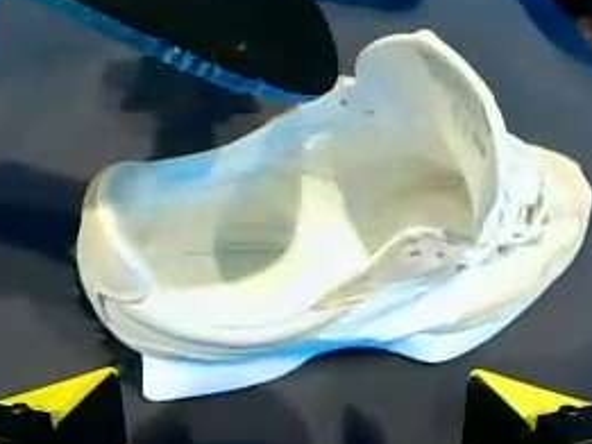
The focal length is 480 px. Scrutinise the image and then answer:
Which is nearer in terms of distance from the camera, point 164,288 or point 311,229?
point 164,288

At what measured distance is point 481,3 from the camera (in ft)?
1.482

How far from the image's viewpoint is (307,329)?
0.176 meters

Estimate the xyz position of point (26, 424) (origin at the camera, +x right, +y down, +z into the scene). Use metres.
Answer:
(-0.044, 0.034, 0.065)

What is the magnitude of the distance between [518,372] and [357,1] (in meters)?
0.353

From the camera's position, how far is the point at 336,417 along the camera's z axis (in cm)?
23.5

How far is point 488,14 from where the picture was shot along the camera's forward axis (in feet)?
1.444

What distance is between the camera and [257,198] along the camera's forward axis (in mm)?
224

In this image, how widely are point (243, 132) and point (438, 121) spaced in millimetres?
164

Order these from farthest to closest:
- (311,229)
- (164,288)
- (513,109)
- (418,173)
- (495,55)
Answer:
(495,55)
(513,109)
(311,229)
(418,173)
(164,288)

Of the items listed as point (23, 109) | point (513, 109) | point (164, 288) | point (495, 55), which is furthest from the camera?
point (495, 55)

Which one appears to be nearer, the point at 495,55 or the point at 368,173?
the point at 368,173

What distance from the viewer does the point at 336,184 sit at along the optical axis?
245 mm

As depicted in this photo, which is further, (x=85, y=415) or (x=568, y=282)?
(x=568, y=282)

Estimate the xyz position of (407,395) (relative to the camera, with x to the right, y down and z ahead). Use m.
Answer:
(0.060, 0.095, 0.244)

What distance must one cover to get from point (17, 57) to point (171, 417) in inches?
12.57

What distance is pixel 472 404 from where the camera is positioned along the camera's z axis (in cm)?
11.2

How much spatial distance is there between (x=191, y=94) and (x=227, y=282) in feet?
0.560

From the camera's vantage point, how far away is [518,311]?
25.0cm

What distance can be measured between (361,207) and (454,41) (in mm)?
246

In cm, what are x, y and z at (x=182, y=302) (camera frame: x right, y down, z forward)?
(-4.1, 2.9, 16.8)

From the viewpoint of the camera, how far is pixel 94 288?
0.170 metres
